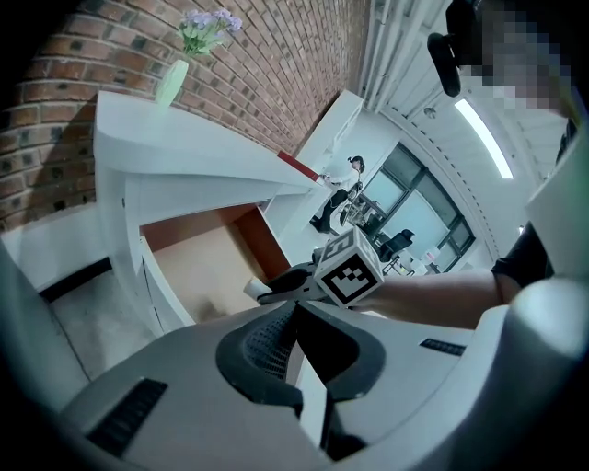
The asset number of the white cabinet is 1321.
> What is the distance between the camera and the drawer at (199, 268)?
0.9 feet
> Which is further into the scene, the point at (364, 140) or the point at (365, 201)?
The point at (365, 201)
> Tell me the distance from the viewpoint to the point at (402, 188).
9.0 feet
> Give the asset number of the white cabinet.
1321
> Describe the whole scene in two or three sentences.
A wide fisheye view shows a white piece of furniture beside a brick wall, with a vase of purple flowers on top. A dark-jawed gripper is in the foreground, and a person's arm reaches in from the right near a cube with a black-and-white marker. In the background, someone in a white top and dark cap is near large windows in a bright room.
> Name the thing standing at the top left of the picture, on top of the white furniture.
A vase of purple flowers
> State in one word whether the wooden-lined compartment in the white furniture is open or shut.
Open
